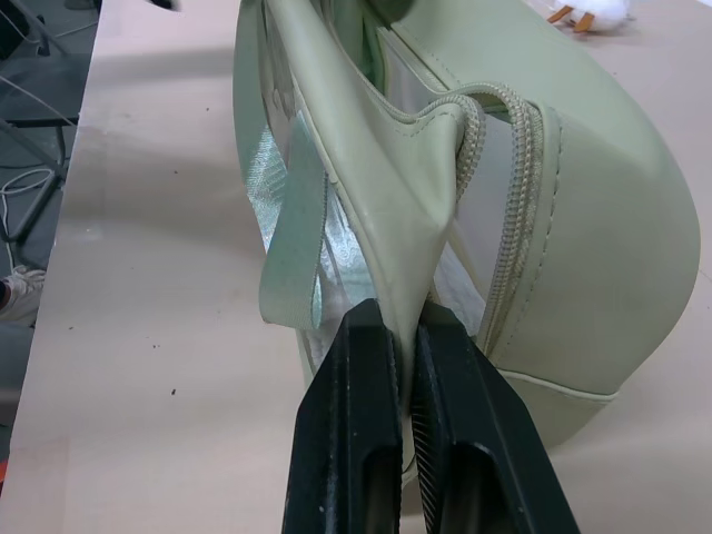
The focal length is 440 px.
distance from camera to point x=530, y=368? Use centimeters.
10.5 centimeters
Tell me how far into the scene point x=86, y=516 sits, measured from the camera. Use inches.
6.8 inches
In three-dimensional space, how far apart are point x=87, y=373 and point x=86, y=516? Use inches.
2.6 inches
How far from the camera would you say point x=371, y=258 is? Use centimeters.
7.9 centimeters
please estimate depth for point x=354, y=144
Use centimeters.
8.7 centimeters
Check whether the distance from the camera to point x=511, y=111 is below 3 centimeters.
nope
